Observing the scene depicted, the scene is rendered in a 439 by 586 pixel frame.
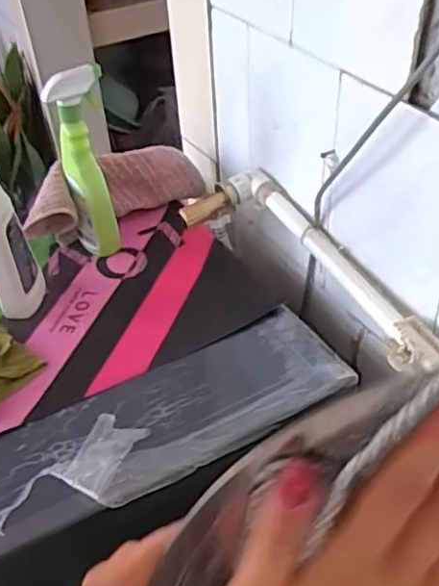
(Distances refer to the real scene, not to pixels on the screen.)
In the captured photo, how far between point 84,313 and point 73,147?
0.701 feet

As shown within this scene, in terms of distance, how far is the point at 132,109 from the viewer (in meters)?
2.108

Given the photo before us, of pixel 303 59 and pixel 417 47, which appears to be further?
pixel 303 59

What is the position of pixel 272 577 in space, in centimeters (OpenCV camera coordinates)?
(1.8, 9.9, 20.2)

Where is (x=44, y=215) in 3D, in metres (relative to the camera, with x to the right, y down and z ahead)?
(-0.223, -0.094, 0.813)

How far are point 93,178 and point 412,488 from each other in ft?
2.370

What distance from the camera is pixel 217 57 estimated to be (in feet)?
2.980

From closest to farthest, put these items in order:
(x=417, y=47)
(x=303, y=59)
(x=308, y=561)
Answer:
1. (x=308, y=561)
2. (x=417, y=47)
3. (x=303, y=59)

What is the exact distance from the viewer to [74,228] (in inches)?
35.45

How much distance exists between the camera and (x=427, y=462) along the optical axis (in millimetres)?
201

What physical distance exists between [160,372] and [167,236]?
0.963 ft

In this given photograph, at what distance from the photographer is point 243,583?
0.670ft

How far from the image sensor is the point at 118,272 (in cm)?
88.9

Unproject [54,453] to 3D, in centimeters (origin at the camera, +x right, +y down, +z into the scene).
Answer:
(-17.7, 17.5, 64.9)

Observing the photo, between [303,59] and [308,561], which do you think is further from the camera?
[303,59]

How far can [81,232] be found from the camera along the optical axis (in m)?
0.897

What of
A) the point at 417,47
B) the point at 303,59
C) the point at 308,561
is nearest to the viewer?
the point at 308,561

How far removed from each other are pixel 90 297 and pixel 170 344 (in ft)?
0.471

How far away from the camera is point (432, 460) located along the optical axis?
20.0 centimetres

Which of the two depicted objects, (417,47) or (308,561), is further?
(417,47)

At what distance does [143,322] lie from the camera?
834 millimetres

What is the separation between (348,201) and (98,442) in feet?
1.310

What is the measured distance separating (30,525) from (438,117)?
1.799 feet
